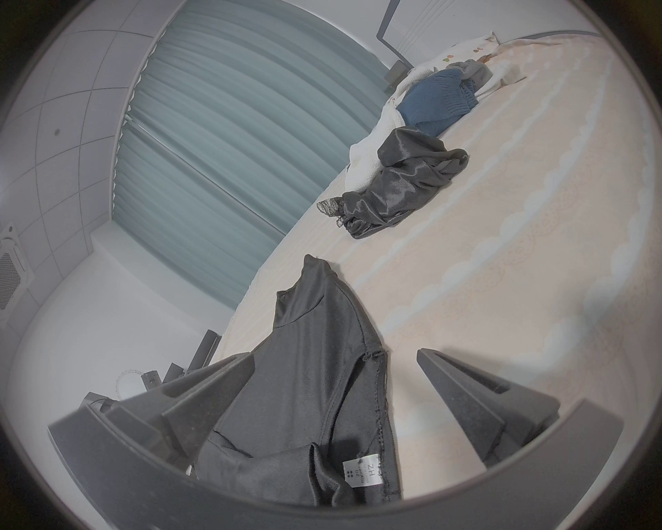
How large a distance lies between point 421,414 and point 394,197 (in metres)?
0.213

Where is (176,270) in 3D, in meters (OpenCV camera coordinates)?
(-2.168, 0.070, 2.046)

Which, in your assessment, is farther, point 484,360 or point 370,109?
point 370,109

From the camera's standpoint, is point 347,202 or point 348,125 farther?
point 348,125

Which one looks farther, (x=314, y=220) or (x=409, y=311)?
(x=314, y=220)

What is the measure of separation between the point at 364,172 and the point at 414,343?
25.6 cm

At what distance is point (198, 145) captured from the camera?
1.189 meters

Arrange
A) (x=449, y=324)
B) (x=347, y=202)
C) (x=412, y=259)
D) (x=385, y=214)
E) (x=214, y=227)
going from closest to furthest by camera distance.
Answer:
(x=449, y=324) < (x=412, y=259) < (x=385, y=214) < (x=347, y=202) < (x=214, y=227)

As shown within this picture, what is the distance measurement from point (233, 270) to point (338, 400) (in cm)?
220.3

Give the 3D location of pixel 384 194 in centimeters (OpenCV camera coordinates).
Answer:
(7.1, -9.3, 21.9)

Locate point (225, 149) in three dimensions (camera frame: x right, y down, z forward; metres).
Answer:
(-0.902, -0.991, 1.235)

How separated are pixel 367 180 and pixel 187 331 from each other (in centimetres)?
274.1

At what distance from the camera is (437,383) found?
68 mm

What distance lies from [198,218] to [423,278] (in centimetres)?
214.3

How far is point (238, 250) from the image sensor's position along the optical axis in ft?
6.005

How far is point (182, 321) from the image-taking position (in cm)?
191.0

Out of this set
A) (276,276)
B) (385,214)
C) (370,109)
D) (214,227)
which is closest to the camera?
(385,214)

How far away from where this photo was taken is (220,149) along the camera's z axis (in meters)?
1.230

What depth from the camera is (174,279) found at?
2033mm

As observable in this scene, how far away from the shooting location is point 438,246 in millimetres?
144

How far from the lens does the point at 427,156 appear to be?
0.172 metres

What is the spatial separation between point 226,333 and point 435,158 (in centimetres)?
128.0

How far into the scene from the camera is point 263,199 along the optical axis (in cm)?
150.5
